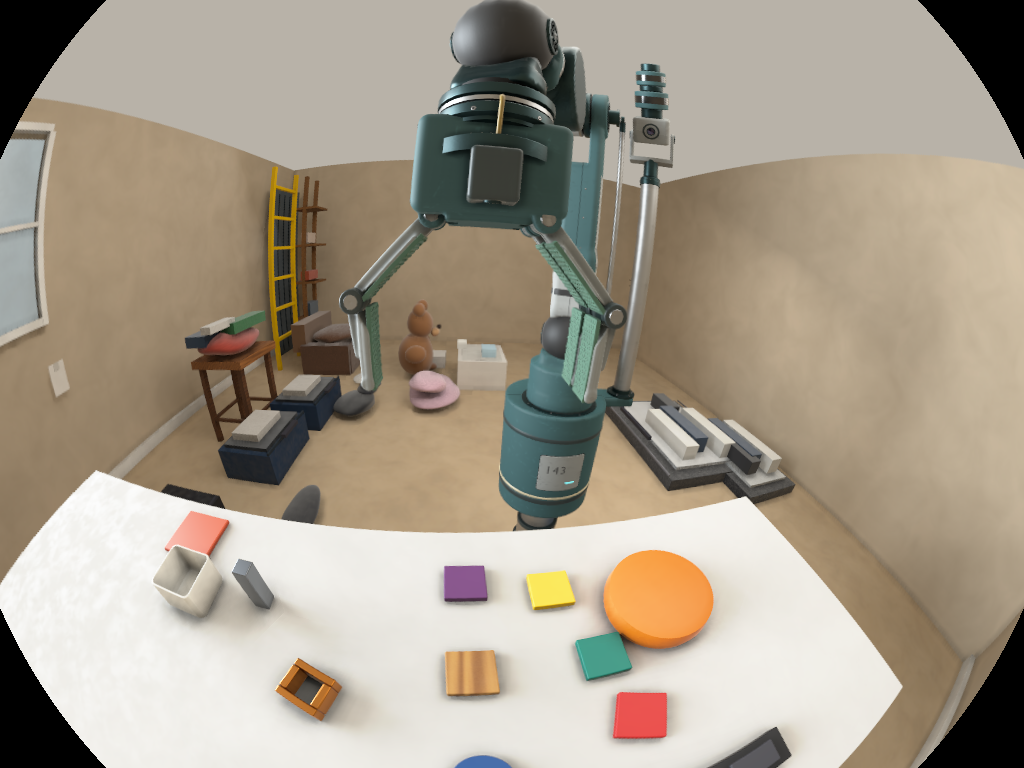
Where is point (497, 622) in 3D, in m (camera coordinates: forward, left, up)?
(0.336, 0.018, -0.288)

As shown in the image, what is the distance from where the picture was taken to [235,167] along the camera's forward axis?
2.281 meters

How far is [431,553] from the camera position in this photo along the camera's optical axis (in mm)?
430

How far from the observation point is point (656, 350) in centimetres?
439.8

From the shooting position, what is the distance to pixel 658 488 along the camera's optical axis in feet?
6.662

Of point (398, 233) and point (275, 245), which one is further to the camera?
point (398, 233)

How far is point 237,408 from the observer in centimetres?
244.5

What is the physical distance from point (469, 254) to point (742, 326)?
142.74 inches

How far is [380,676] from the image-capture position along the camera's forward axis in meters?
0.245

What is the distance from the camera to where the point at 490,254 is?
15.042ft

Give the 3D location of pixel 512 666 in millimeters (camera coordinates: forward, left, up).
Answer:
(280, -1, -312)

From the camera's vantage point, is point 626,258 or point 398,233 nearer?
point 398,233

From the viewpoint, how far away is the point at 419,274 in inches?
179.04

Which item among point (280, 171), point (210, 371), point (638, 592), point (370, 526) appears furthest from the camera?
point (280, 171)

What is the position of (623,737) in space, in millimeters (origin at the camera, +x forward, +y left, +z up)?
(186, -110, -349)

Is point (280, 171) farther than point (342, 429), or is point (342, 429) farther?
point (280, 171)

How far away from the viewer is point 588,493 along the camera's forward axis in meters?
1.975

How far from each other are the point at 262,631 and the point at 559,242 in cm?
52.2

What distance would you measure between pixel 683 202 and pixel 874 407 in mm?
3306

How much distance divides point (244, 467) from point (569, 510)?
6.456 feet

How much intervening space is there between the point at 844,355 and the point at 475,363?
10.629ft

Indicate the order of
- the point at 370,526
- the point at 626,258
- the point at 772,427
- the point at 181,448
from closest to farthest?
the point at 370,526, the point at 181,448, the point at 772,427, the point at 626,258

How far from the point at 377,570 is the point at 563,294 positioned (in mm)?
681
